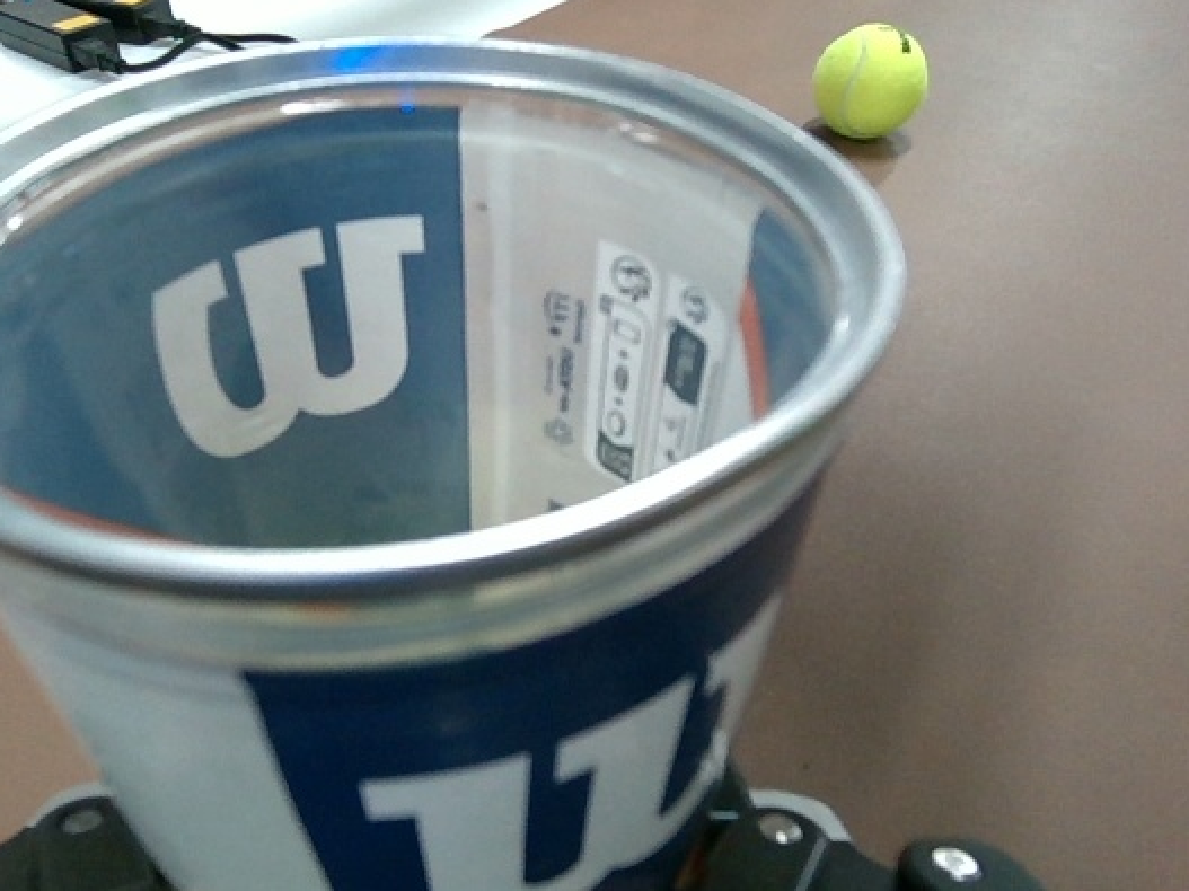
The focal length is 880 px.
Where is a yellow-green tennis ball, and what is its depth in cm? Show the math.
Position in the image: (872, 80)
Endpoints: (870, 23), (870, 140)
Apparent size = 140 - 23 = 117 px
True size ≈ 6.9 cm
Distance from the camera = focal length * true size / apparent size = 880 * 6.9 / 117 = 51.9 cm
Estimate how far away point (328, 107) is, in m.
0.127
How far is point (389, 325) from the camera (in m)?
0.146
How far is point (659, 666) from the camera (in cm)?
7.2
